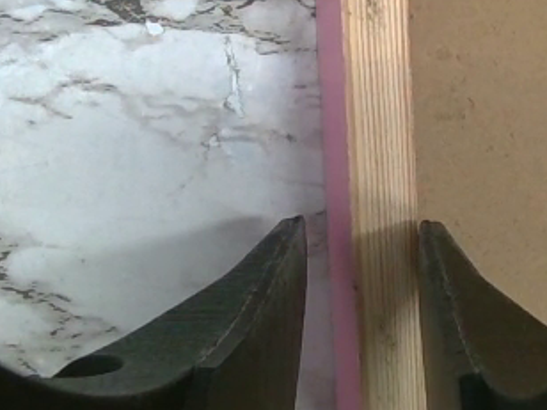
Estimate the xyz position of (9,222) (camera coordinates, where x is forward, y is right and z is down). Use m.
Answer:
(0.152, -0.052, 0.003)

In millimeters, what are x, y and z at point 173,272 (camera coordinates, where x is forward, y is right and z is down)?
(159, -21, 14)

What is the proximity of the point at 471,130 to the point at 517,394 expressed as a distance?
0.13 meters

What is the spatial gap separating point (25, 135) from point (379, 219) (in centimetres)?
7.5

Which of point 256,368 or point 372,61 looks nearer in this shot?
point 256,368

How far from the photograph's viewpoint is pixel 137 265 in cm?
15.8

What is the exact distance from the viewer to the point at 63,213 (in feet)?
0.51

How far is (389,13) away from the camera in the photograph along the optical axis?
152 millimetres

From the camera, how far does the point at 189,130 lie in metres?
0.16

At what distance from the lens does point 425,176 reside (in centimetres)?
16.5

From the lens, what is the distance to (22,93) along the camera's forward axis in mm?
150

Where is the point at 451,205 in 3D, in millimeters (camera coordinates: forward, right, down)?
(168, 44, 0)

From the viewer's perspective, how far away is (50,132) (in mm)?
152

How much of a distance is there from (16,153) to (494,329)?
0.11 metres

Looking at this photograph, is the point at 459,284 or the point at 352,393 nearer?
the point at 459,284

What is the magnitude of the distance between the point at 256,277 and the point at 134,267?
53mm

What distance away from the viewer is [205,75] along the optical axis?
157 millimetres

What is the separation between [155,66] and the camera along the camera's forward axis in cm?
15.5

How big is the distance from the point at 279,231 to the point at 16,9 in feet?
0.23

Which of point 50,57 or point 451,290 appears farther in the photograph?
point 50,57
